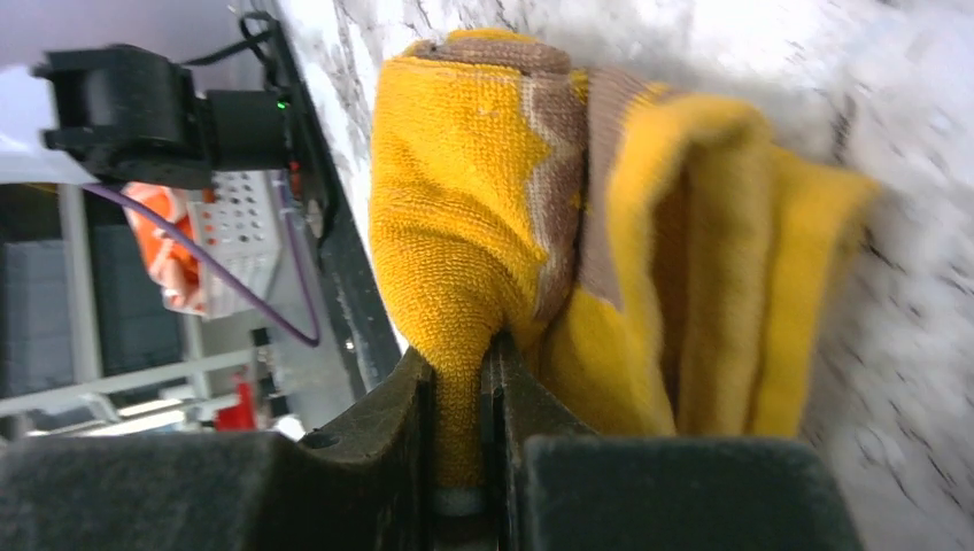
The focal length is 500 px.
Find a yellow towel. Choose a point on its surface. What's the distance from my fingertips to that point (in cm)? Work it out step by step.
Where the fingertips would meet: at (467, 340), depth ≈ 14.9 cm
Yellow towel: at (746, 224), depth ≈ 8.6 cm
Forward = object depth − fingertip depth = 8.6 − 14.9 = -6.3 cm
Right of the fingertips ≈ 5.1 cm
Down from the fingertips ≈ -2.8 cm
Straight-line distance = √(forward² + right² + down²) = √((-6.3)² + 5.1² + (-2.8)²) = 8.6 cm
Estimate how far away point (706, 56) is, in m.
0.107
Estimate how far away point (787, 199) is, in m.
0.083
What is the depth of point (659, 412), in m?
0.100
